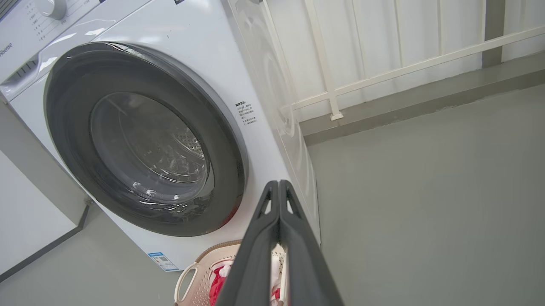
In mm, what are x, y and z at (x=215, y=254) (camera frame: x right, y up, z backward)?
(-172, -261, -644)

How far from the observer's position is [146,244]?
28.15 inches

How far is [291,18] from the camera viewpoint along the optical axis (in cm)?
115.1

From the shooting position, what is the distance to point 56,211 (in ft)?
4.46

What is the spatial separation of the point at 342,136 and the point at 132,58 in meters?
1.12

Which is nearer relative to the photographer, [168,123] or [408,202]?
[168,123]

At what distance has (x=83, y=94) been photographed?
42.1cm

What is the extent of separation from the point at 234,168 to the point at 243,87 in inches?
6.42

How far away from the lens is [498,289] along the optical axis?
407mm

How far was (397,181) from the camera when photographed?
2.577ft

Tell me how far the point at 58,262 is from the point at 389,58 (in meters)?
2.38

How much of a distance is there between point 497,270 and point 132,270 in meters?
1.26

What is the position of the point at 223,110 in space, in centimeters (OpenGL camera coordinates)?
(-9.0, 11.4, -39.9)

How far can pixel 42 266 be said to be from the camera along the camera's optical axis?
1309mm

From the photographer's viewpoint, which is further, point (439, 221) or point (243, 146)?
point (439, 221)

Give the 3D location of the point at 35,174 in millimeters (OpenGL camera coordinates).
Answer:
(-1576, -33, -1332)

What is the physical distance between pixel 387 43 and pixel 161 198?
4.497ft

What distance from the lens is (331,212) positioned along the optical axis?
77.5 cm

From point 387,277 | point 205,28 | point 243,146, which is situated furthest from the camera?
point 387,277

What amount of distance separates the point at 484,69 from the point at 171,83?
1.65 meters

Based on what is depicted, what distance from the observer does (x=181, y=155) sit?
54.3 centimetres

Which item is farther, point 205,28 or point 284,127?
point 284,127

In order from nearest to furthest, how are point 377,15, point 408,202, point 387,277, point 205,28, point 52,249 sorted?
point 205,28, point 387,277, point 408,202, point 377,15, point 52,249
